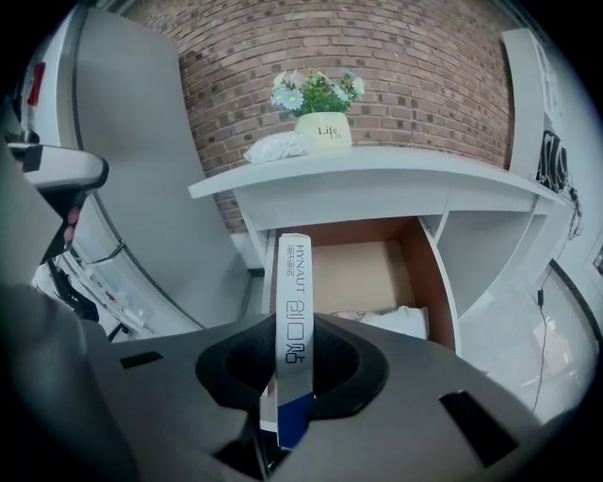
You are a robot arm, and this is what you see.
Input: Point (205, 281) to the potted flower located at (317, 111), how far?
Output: about 69.0 cm
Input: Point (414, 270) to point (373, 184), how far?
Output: about 21.0 cm
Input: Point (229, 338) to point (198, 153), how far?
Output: about 84.8 cm
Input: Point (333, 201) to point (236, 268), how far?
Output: about 80.8 cm
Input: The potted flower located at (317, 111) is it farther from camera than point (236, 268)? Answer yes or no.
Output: no
